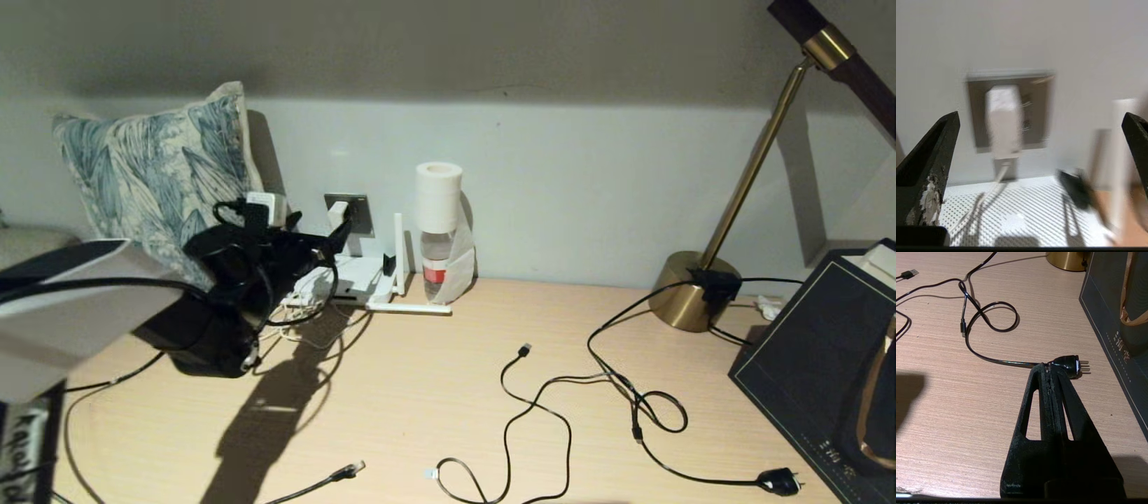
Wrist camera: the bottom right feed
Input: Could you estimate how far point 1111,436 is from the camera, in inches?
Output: Around 11.4 in
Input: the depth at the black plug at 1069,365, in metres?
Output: Around 0.325 m
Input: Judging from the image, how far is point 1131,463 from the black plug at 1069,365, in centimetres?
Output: Around 14.9 cm
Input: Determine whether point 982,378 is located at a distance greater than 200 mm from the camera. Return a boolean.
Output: True
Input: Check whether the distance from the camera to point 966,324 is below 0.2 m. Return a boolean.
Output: False
